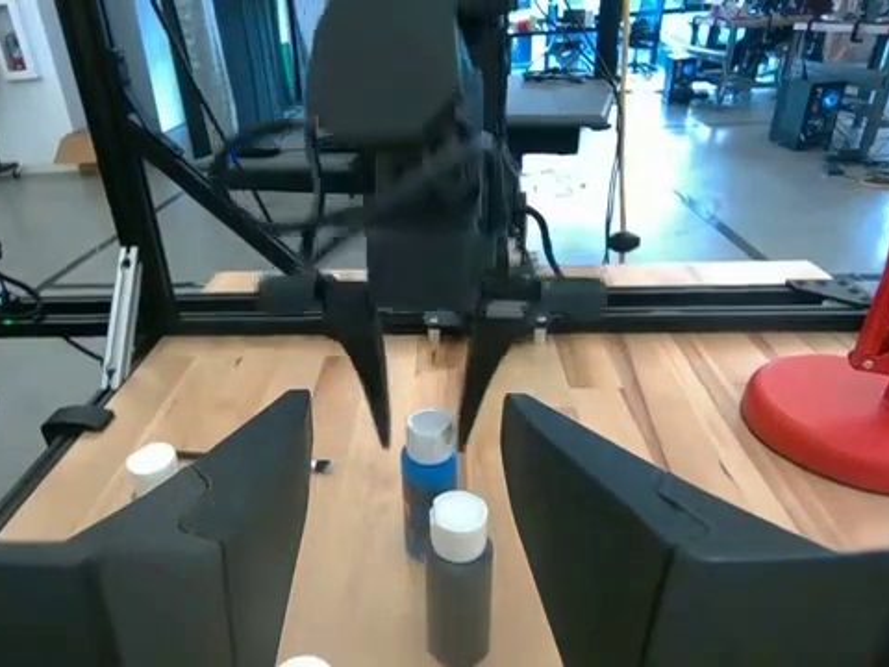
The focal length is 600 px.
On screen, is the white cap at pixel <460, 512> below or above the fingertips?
below
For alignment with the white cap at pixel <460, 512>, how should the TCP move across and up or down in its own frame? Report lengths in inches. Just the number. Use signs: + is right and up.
(1.5, -4.7)
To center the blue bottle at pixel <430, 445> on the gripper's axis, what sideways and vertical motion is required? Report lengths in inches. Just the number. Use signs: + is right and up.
(1.2, -4.6)
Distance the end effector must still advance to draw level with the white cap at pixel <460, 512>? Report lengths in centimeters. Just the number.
13.8
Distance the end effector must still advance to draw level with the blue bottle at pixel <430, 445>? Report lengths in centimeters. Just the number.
19.5
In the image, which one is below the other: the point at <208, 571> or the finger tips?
the point at <208, 571>
